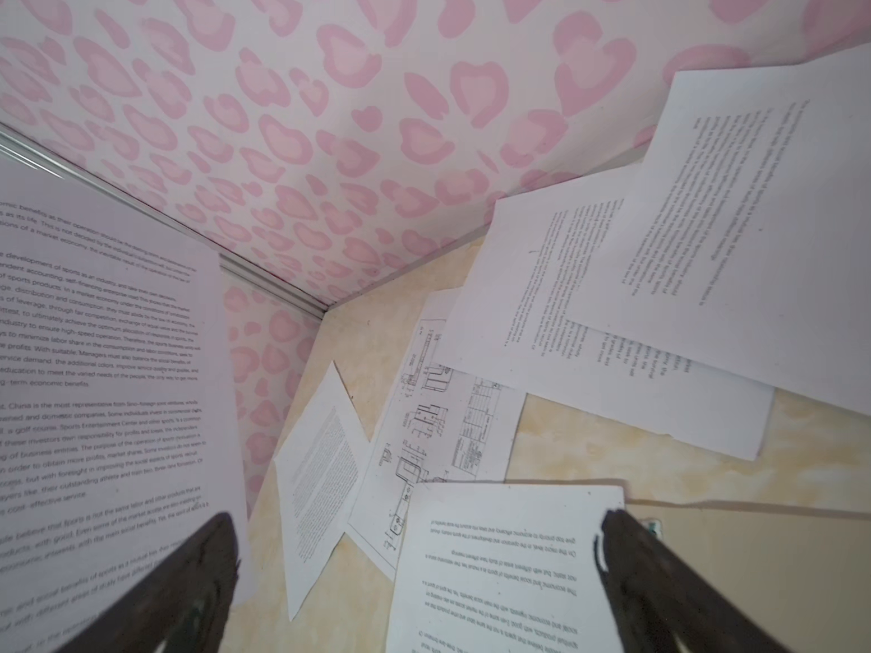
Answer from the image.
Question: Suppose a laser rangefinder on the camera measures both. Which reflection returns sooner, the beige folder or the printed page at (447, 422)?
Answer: The beige folder.

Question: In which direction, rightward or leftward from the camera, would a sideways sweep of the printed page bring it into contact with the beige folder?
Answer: Rightward.

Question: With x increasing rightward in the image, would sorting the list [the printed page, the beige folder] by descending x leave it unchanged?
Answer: No.

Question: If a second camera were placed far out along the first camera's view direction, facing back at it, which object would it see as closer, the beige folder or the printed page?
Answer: The printed page.

